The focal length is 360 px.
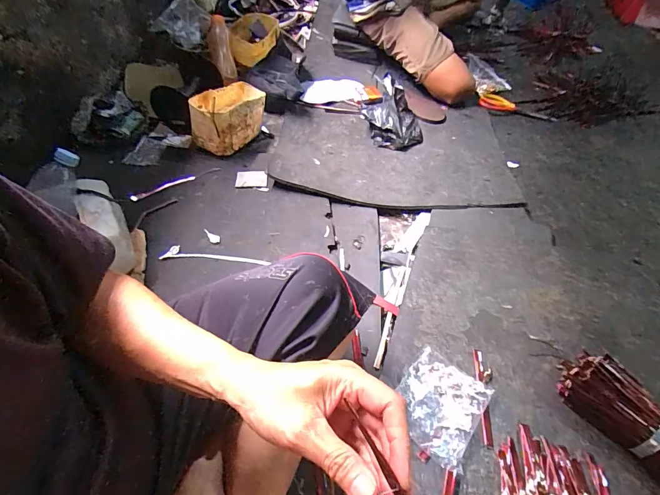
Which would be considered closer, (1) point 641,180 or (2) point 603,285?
(2) point 603,285

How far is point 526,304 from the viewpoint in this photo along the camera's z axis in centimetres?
65.1

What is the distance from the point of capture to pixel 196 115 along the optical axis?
0.824 metres

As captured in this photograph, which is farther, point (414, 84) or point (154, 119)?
point (414, 84)

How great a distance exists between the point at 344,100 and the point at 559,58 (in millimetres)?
819

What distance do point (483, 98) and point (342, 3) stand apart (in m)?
0.576

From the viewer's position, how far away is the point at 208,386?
29.2 cm

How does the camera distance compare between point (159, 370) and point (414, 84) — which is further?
point (414, 84)

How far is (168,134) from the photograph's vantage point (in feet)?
3.100

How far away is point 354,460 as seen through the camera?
0.754 ft

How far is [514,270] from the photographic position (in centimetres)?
69.3

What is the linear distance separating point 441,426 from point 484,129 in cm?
83.4

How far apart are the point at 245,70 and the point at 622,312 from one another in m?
1.106

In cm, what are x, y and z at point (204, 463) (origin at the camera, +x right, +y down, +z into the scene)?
(-14.9, 25.7, 43.3)

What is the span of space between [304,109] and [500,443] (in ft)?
2.934

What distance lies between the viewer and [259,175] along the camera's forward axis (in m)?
0.839

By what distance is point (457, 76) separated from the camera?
1.099 meters

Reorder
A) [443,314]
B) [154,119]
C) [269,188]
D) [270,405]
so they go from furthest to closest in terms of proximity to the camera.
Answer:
[154,119] > [269,188] > [443,314] > [270,405]

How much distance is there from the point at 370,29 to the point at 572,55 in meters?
0.734

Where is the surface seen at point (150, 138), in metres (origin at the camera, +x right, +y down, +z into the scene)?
(-0.443, -0.269, 0.900)

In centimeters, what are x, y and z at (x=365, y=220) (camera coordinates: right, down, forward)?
(7.7, -6.0, 80.0)

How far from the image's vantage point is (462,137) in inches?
40.06

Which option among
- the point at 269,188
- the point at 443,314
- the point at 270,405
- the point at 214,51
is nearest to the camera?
the point at 270,405
